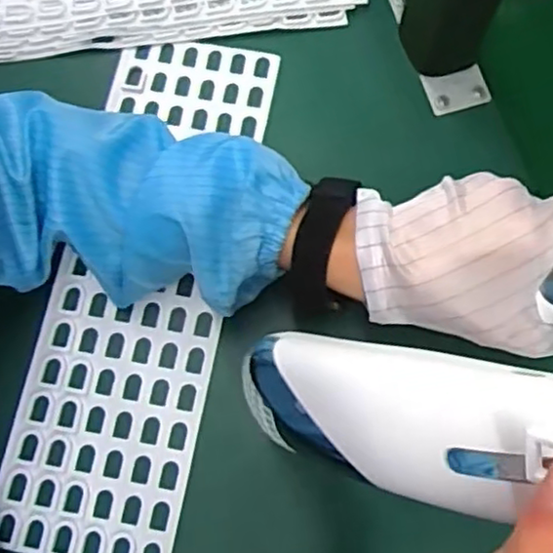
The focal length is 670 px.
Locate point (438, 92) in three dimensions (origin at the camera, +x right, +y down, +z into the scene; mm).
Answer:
(109, -124, 452)

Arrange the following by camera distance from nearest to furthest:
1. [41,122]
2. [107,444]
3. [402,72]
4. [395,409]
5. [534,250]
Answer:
[395,409]
[534,250]
[41,122]
[107,444]
[402,72]

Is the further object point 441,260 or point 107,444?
point 107,444

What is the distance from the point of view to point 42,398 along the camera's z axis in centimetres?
40.4

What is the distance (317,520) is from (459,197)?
0.210 meters

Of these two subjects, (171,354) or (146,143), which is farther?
(171,354)

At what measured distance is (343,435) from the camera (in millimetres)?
233

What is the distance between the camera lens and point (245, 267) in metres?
0.347

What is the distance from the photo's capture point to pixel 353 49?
466 millimetres

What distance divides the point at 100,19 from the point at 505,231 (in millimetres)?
314

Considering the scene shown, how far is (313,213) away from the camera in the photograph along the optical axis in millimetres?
364

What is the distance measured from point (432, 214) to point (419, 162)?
12.8cm

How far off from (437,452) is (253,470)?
0.230 metres

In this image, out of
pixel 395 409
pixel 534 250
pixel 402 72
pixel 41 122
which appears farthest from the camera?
pixel 402 72

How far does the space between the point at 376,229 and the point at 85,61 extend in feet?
0.856

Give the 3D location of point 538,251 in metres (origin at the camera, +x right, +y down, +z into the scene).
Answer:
(0.124, -0.012, 0.318)

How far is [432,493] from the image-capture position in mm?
215

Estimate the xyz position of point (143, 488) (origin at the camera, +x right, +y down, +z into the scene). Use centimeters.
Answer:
(-7.8, 12.4, 39.3)

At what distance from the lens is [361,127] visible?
0.462m

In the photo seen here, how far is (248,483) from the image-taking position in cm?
41.7

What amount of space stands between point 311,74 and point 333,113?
0.031 m

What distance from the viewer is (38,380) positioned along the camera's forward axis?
0.406m

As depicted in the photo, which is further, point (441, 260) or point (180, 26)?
point (180, 26)
